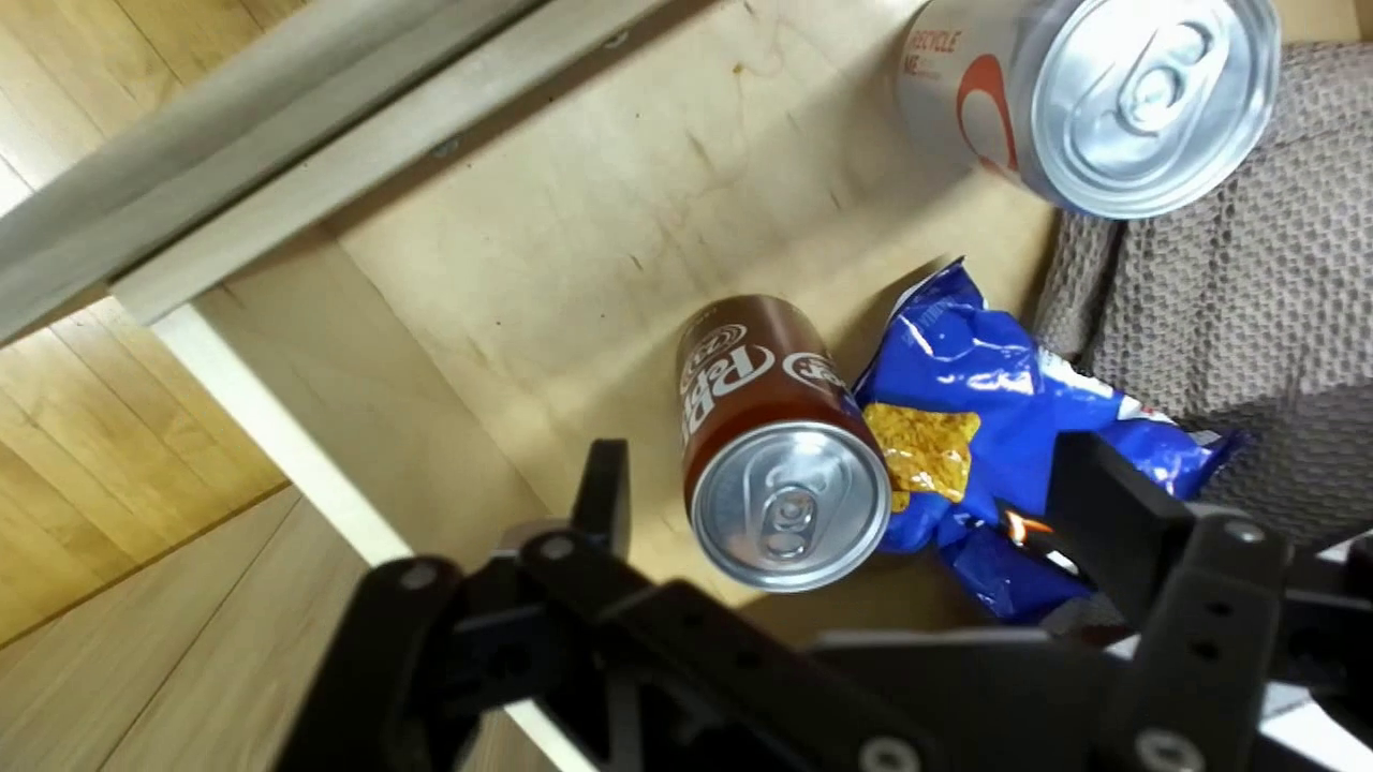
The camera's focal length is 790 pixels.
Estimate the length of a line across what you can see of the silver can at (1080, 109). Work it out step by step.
Real size ≈ 10.7 cm
Edges: (902, 109), (1272, 109)
Apparent size = 1272 - 902 = 370 px
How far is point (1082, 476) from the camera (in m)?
0.148
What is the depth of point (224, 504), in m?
1.124
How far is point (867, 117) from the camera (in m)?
0.271
